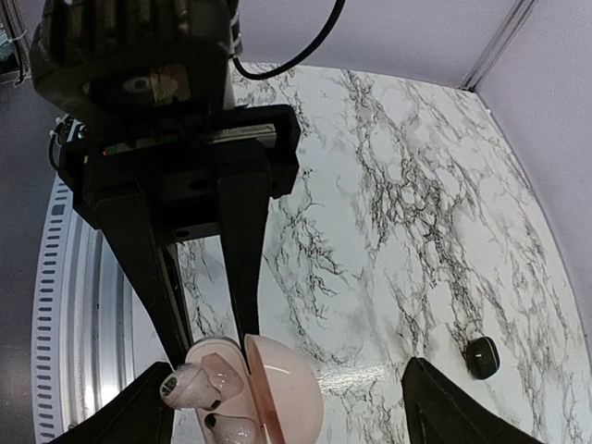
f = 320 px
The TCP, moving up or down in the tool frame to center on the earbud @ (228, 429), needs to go 8 millimeters down.
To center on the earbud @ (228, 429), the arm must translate left.
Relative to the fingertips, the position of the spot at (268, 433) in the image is lower.
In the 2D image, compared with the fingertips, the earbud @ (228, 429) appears lower.
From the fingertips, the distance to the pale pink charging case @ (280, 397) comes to 14 millimeters.
